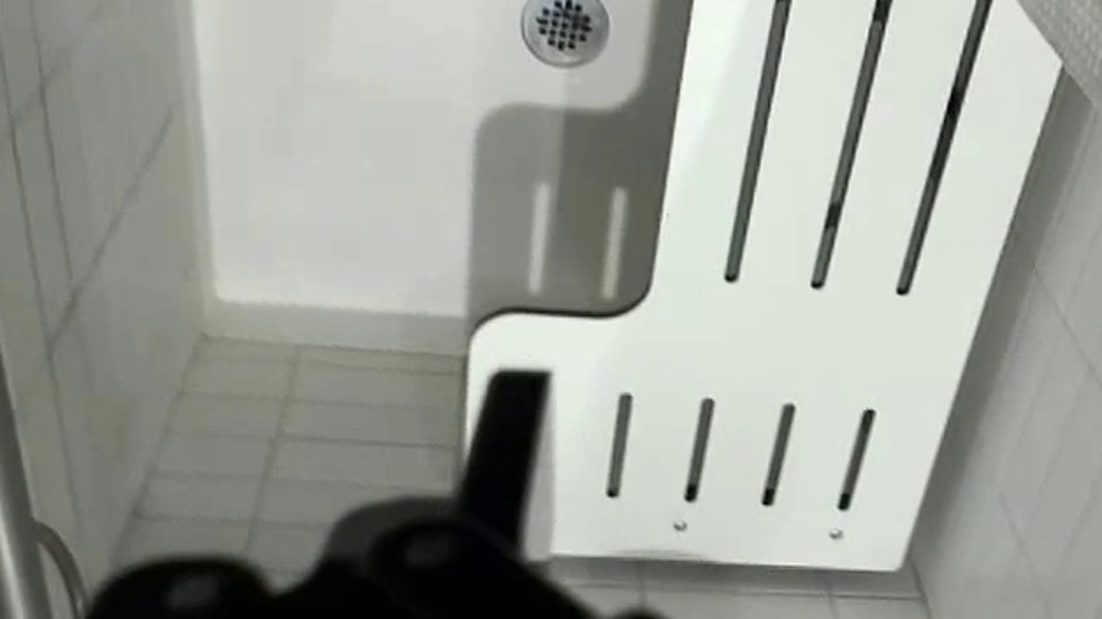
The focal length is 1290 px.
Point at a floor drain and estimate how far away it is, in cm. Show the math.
Location: (565, 13)
Opposite edges: (521, 26), (607, 26)
Size in the image = 607 - 521 = 86 px
Real size: about 10.5 cm
Distance from the camera = focal length * real size / size in the image = 1290 * 10.5 / 86 = 157.5 cm
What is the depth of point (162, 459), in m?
1.491
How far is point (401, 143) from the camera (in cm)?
164.2
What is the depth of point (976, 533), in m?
1.479
